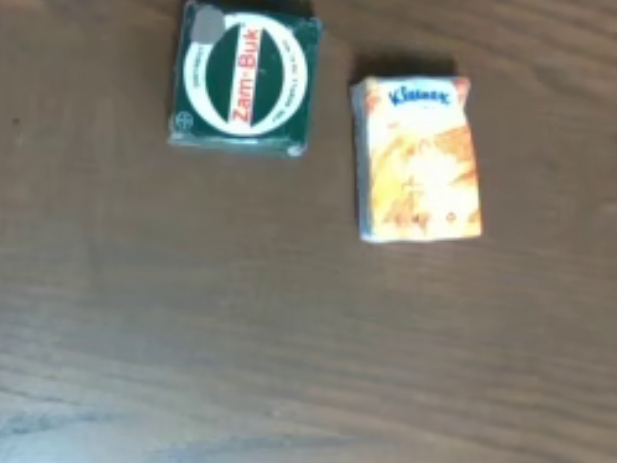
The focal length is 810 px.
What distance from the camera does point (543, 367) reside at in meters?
0.405

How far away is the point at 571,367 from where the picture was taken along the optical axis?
408 millimetres

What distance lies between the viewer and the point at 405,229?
14.31 inches

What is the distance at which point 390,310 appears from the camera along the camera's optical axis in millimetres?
391

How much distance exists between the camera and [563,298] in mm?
408

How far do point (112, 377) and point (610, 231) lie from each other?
25.3 cm

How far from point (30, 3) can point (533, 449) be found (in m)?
0.321

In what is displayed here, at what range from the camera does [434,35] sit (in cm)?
40.1

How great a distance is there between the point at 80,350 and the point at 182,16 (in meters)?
0.164

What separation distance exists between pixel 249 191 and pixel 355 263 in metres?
0.061

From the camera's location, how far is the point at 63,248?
1.190ft

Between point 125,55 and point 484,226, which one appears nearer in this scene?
point 125,55

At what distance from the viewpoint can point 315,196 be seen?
38.6 centimetres

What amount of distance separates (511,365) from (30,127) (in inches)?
10.06

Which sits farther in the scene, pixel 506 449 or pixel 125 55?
pixel 506 449

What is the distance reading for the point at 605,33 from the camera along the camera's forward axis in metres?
0.419

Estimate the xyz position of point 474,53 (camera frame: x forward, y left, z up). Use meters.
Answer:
(0.405, -0.081, 0.088)

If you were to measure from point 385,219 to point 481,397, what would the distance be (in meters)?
0.105

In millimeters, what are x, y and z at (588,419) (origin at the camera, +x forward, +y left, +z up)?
(408, -135, -91)

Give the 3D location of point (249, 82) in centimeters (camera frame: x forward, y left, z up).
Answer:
(35.8, 2.7, 6.7)
